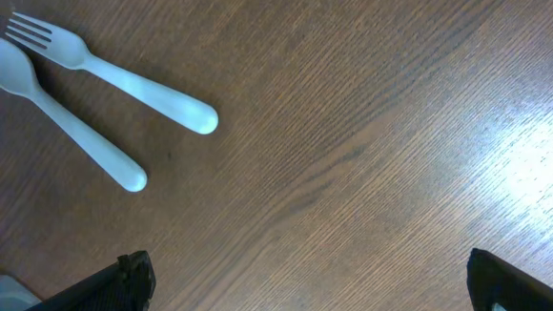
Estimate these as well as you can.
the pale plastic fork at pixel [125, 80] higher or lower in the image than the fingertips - Higher
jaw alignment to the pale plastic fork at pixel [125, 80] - Left: 130 millimeters; up: 28 millimeters
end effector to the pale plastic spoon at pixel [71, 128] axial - 147 millimeters
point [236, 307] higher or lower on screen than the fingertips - Lower
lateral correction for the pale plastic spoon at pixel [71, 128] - Left
